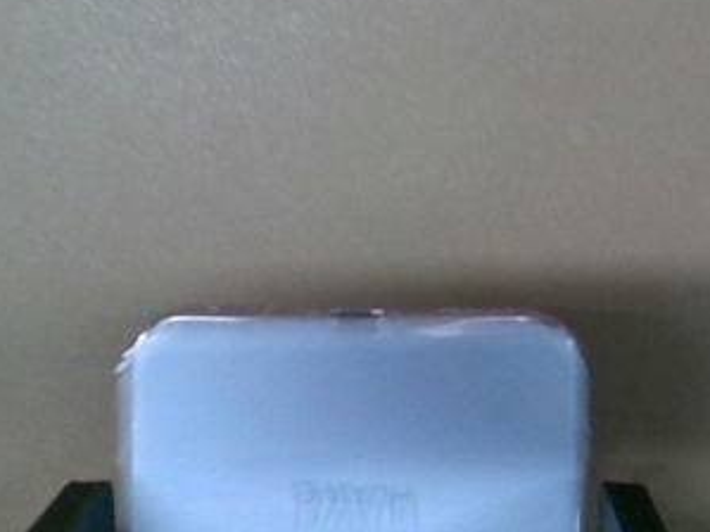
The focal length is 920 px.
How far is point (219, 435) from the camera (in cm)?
12.9
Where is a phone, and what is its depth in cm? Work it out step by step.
Pixel: (355, 485)
Edge pixels: (124, 517), (580, 517)
Apparent span = 580 - 124 = 456 px
Actual span ~ 6.4 cm
Distance from the camera = focal length * actual span / apparent span = 920 * 6.4 / 456 = 12.9 cm
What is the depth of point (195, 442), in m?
0.13
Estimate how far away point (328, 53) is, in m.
0.17
